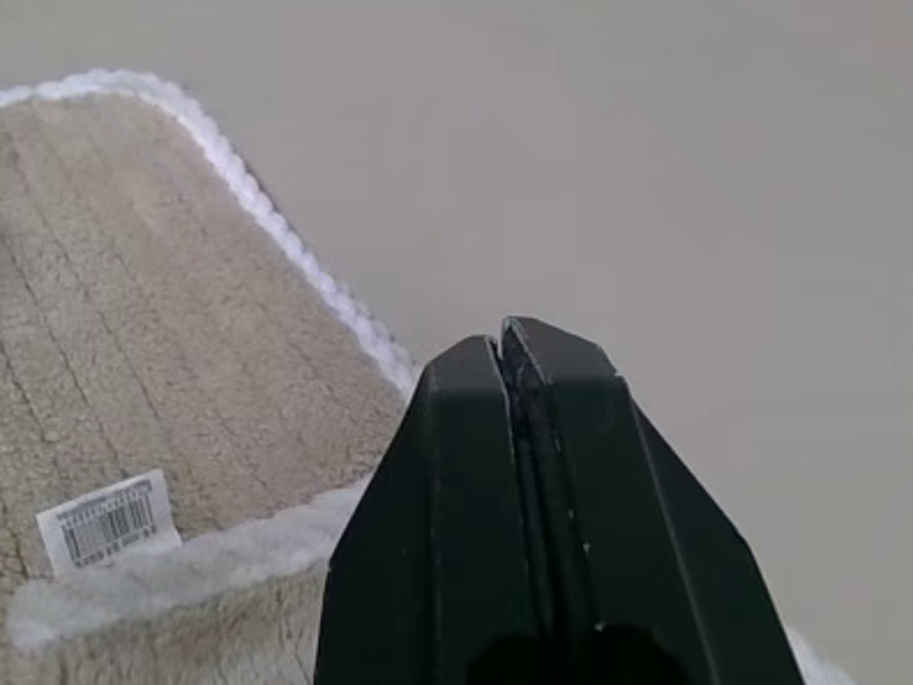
Measured from the camera, the small white tag at column 107, row 522 is 17.7 cm away.
The overall length of the small white tag at column 107, row 522 works out to 2.4 cm.
